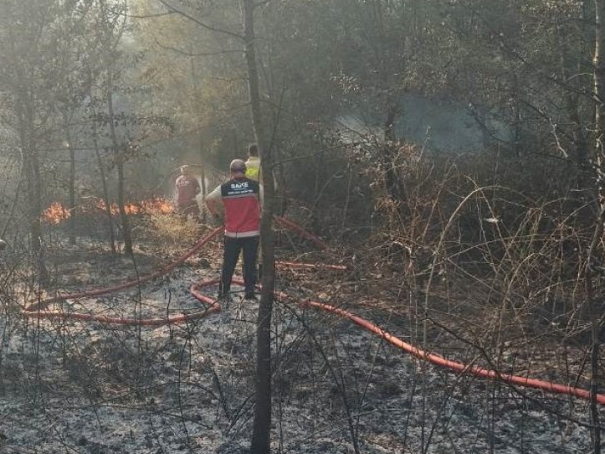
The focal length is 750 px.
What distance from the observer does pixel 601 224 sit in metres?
3.01

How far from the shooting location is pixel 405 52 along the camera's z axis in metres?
11.9

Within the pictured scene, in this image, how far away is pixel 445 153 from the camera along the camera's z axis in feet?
48.2

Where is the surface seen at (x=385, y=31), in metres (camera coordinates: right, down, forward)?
(1.47, -3.50, 13.50)

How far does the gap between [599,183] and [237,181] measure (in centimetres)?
464

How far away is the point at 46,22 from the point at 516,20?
6523 millimetres

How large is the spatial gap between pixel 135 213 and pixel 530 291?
11073 millimetres

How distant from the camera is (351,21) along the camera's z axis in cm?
1490

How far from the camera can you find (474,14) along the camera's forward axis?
9.81 m

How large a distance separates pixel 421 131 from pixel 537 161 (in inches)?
221

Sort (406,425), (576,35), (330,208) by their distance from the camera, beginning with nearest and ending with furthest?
1. (406,425)
2. (576,35)
3. (330,208)

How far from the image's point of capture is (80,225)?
665 inches

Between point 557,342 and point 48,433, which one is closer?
point 48,433

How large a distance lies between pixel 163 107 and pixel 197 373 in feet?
43.6

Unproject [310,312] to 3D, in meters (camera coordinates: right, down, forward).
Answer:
(0.08, 0.82, 7.24)

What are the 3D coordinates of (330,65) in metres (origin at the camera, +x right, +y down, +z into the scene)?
(0.56, -3.32, 15.46)

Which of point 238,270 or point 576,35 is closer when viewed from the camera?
point 576,35

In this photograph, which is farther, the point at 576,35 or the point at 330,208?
the point at 330,208

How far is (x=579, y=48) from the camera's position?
9609 mm

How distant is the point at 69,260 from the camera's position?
40.8 feet

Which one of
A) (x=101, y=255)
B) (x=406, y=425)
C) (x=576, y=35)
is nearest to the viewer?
(x=406, y=425)

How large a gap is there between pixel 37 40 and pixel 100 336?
5.21 meters

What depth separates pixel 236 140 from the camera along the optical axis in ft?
57.0
